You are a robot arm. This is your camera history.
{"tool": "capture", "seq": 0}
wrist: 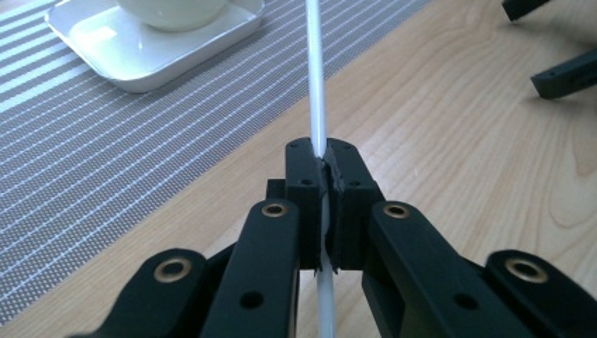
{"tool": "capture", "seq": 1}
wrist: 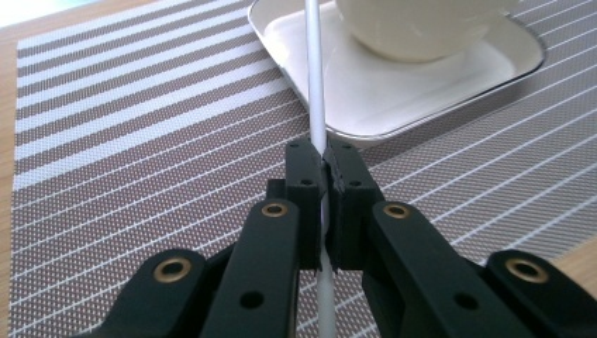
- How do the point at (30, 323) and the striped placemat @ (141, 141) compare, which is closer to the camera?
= point at (30, 323)
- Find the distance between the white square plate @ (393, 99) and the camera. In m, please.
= 0.185
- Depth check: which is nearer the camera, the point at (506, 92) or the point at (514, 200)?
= point at (514, 200)
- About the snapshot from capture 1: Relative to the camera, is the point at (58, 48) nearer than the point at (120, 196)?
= no
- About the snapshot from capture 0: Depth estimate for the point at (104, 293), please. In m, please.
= 0.149
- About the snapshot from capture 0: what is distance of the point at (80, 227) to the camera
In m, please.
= 0.168
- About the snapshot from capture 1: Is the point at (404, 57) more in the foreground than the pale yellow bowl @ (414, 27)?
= no
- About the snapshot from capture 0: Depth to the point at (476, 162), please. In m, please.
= 0.188
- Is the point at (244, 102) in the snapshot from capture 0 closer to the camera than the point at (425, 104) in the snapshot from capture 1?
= no
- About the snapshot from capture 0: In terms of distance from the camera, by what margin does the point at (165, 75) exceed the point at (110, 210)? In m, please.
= 0.047
